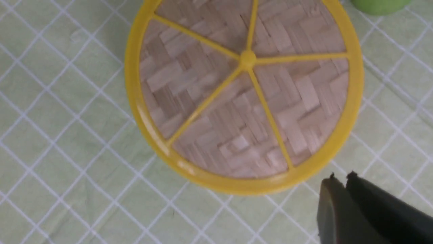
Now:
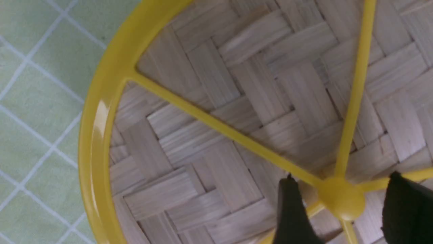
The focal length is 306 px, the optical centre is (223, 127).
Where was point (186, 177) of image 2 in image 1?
[177, 63]
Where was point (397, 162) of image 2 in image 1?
[277, 50]
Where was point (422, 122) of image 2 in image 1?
[287, 32]
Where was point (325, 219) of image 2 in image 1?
[245, 80]
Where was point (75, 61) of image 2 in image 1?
[118, 37]
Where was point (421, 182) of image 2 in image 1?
[292, 61]
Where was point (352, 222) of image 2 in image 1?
[259, 81]
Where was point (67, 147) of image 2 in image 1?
[109, 87]
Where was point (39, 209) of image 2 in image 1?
[88, 127]
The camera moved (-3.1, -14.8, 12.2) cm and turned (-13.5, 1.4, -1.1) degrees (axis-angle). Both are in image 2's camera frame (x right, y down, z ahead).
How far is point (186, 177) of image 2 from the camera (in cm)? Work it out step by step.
In image 1: (177, 63)
Lens distortion: small
Corrected for the turn = (177, 63) rotated by (13.5, -1.4, 1.1) degrees = (167, -19)
Parallax in y = -19 − 177 = -196 px
Pixels from centre = -19 − 127 = -146 px
Depth = (focal length × move down − pixels from centre × move ahead) / parallax = (306 × (-14.8) − (-146) × 12.2) / (-196) = (-4528.8 − (-1781.2)) / (-196) = -2747.6 / (-196) = 14.0 cm
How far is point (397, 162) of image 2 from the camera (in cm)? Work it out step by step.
In image 1: (277, 50)
Lens distortion: small
Corrected for the turn = (277, 50) rotated by (13.5, -1.4, 1.1) degrees = (276, -31)
Parallax in y = -31 − 162 = -193 px
Pixels from centre = -31 − 127 = -158 px
Depth = (focal length × move down − pixels from centre × move ahead) / parallax = (306 × (-14.8) − (-158) × 12.2) / (-193) = (-4528.8 − (-1927.6)) / (-193) = -2601.2 / (-193) = 13.5 cm
